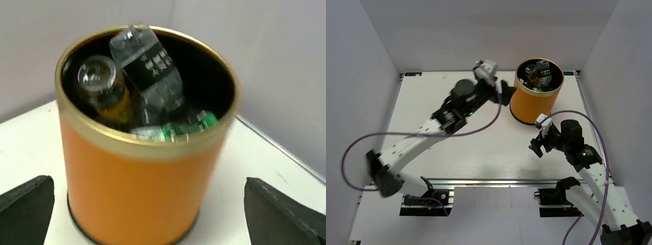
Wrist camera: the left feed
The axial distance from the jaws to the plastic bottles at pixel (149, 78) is 25 centimetres.
